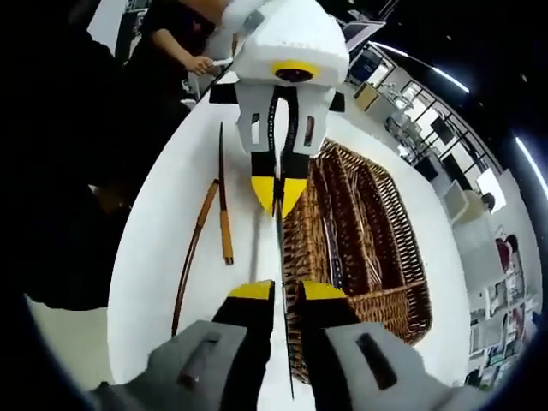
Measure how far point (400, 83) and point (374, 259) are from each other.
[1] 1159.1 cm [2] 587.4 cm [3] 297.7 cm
[2]
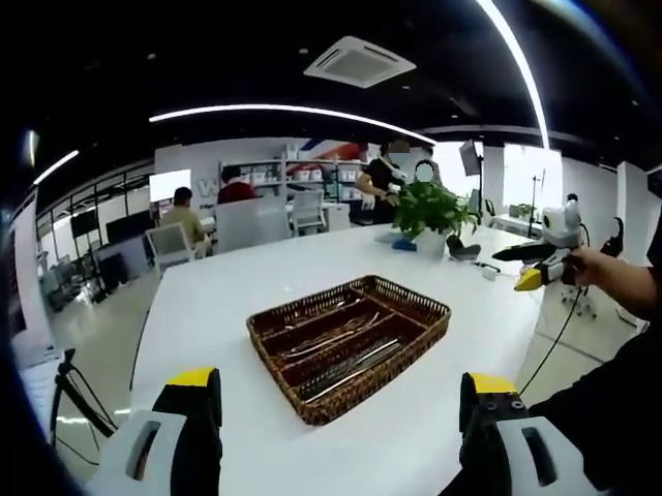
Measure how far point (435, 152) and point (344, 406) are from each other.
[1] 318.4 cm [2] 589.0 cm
[2]
